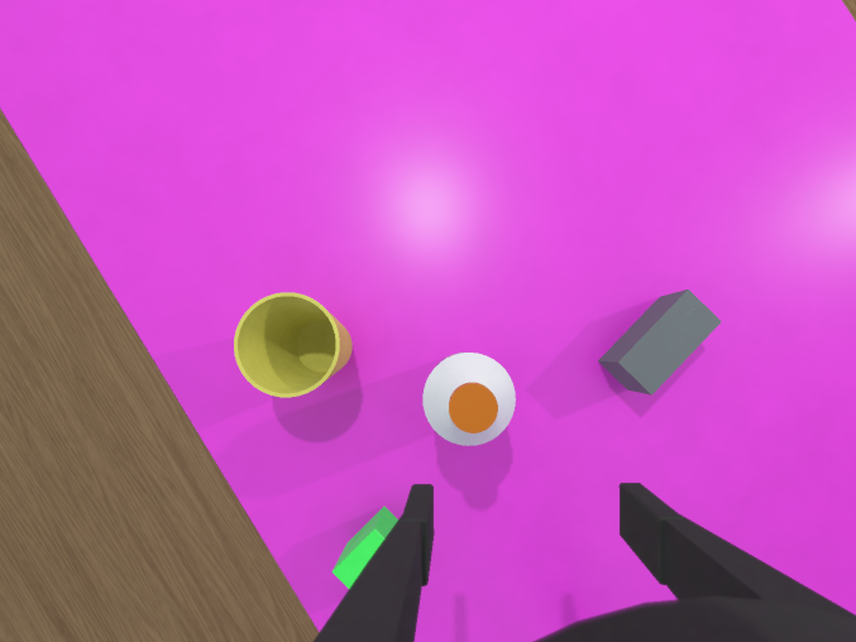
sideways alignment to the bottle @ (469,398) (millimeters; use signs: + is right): -19
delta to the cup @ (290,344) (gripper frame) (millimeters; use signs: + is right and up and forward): (-189, 60, 229)
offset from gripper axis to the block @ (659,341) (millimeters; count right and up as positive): (155, 63)
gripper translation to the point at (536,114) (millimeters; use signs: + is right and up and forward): (55, 298, 259)
